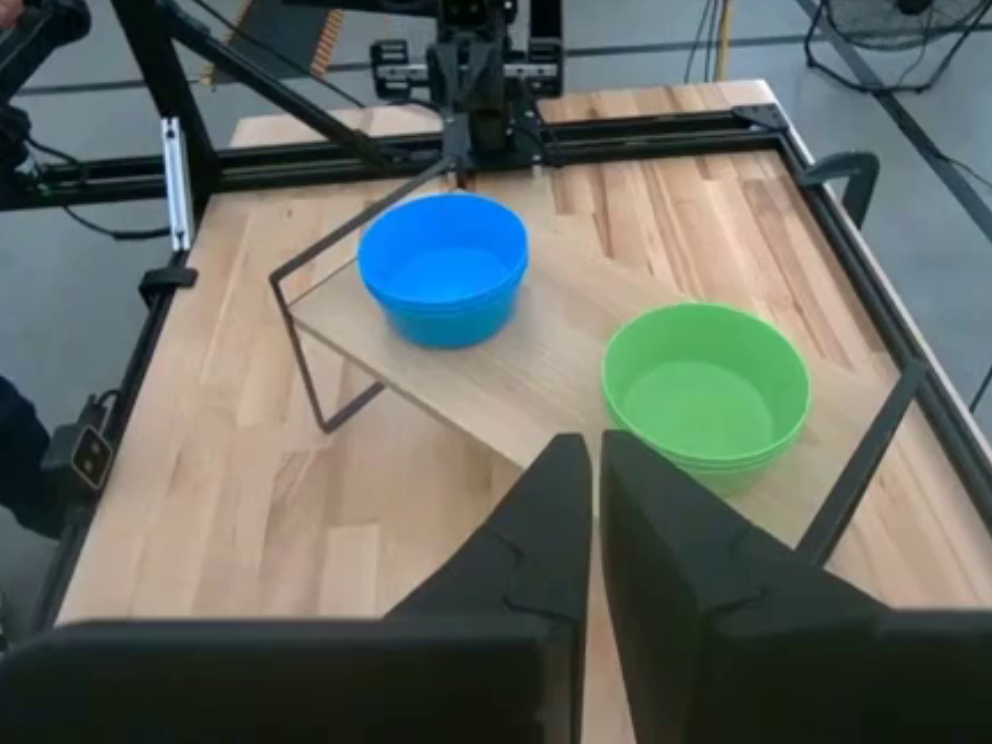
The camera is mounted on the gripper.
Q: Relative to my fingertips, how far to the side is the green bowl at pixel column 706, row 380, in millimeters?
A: Right: 105 mm.
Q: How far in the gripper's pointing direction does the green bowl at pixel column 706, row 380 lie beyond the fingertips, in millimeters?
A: About 343 mm.
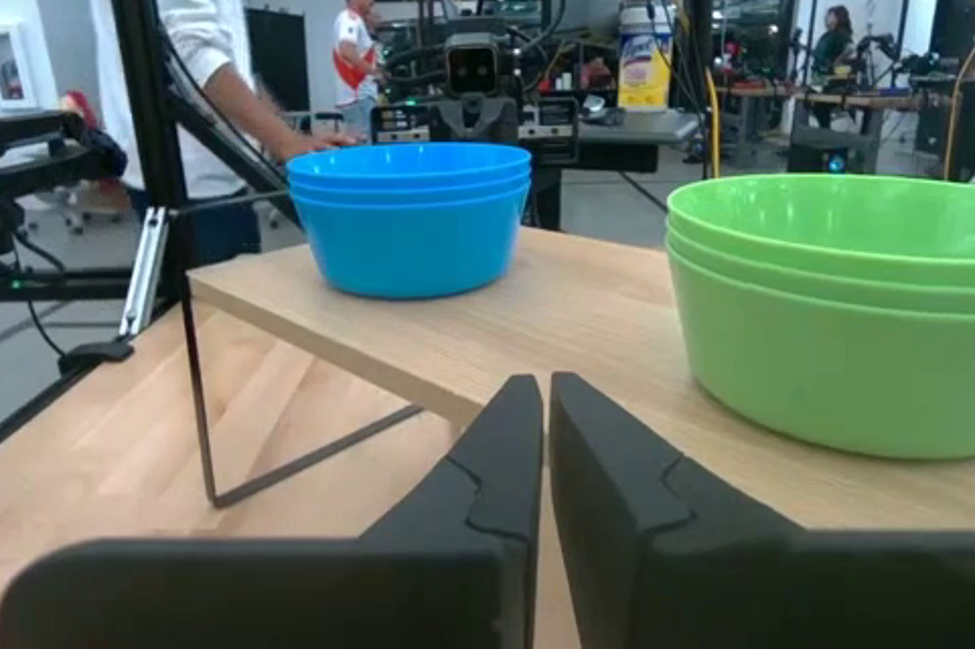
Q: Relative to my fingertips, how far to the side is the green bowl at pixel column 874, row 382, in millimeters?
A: Right: 87 mm.
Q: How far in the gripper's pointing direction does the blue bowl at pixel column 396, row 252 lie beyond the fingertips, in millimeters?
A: About 179 mm.
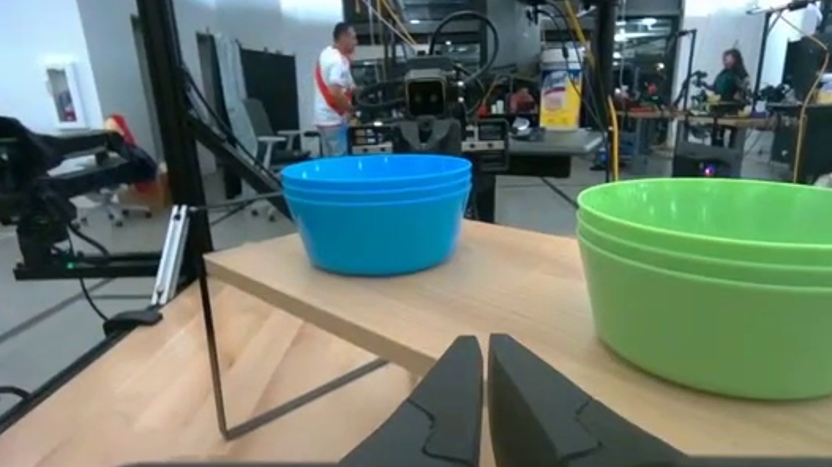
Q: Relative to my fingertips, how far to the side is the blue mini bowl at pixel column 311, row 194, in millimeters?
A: Left: 80 mm.
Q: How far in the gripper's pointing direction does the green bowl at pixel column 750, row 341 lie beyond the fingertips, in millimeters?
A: About 48 mm.
